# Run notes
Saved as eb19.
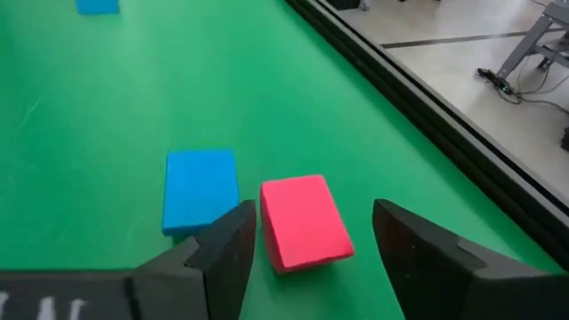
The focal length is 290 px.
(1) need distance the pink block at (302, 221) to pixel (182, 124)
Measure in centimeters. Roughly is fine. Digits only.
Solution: 10
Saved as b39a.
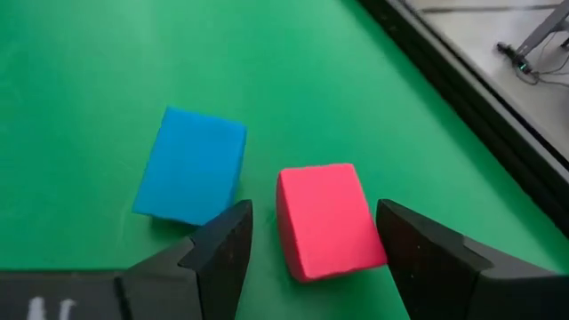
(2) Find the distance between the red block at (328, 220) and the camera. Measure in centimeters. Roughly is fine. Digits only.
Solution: 10
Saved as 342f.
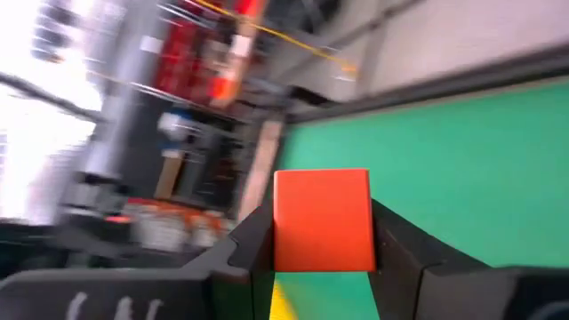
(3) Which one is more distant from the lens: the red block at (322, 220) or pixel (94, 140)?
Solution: pixel (94, 140)
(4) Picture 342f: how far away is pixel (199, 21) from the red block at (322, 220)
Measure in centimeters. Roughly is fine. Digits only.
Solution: 386
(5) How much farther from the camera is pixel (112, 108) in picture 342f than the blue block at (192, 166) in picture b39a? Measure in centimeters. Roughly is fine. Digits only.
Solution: 339
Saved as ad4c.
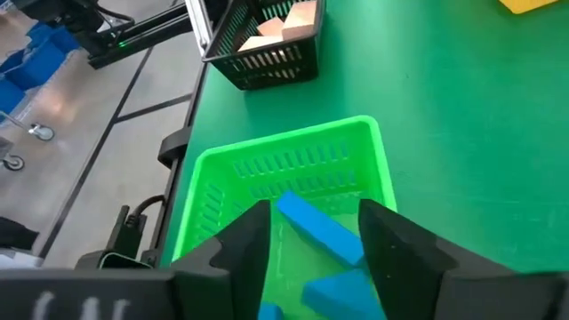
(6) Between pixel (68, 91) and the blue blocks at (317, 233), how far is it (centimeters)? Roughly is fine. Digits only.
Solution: 369
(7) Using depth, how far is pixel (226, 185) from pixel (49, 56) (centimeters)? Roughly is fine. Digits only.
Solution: 355
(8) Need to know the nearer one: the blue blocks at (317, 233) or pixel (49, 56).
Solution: blue blocks at (317, 233)
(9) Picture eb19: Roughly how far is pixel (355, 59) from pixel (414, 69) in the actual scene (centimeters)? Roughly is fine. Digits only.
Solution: 201
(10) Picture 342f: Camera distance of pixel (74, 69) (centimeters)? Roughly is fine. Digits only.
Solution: 341
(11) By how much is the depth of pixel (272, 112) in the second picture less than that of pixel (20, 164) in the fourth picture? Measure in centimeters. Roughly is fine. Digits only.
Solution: 228
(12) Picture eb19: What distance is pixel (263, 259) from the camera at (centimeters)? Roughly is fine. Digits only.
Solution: 13
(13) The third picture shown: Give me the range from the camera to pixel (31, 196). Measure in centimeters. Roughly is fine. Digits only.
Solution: 336
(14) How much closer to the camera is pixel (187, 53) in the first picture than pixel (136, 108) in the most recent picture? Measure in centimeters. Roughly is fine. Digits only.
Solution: 192
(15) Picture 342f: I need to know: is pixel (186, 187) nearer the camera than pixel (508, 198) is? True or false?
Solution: False.
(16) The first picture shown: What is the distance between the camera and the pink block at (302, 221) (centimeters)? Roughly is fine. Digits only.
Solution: 11
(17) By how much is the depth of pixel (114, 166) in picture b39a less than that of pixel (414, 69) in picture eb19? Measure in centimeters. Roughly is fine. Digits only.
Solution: 187
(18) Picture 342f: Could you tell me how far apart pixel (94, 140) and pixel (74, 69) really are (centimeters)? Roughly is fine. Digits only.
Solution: 88
